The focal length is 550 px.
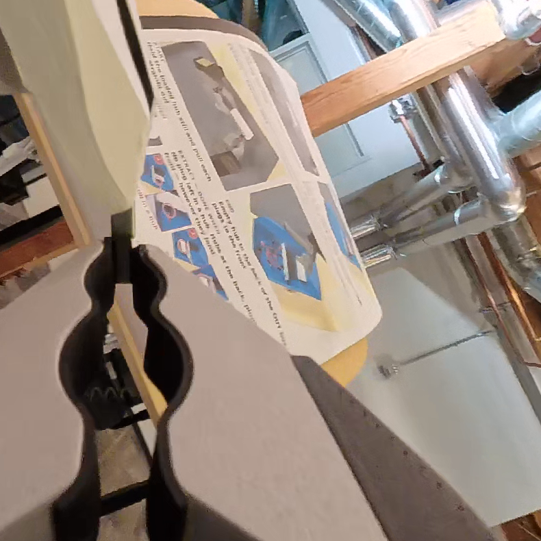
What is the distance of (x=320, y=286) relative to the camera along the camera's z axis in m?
0.458

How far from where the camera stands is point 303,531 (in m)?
0.068

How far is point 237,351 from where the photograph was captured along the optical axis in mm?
97

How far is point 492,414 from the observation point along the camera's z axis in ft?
15.632

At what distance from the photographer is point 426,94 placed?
325.5 centimetres

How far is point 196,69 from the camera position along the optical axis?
0.443 m

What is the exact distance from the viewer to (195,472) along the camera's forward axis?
72 millimetres

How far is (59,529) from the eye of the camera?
63 millimetres
